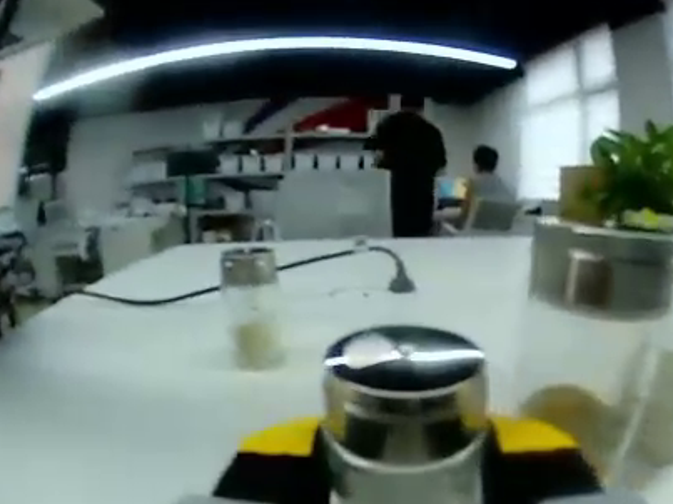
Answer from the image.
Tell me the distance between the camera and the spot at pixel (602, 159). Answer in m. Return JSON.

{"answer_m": 0.68}

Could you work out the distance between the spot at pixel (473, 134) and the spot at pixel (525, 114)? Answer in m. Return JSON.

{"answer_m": 1.48}

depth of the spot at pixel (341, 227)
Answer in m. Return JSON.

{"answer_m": 1.41}

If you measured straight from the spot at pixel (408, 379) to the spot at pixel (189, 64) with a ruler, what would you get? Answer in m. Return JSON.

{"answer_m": 5.40}

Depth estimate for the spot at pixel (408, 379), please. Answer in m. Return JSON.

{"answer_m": 0.08}

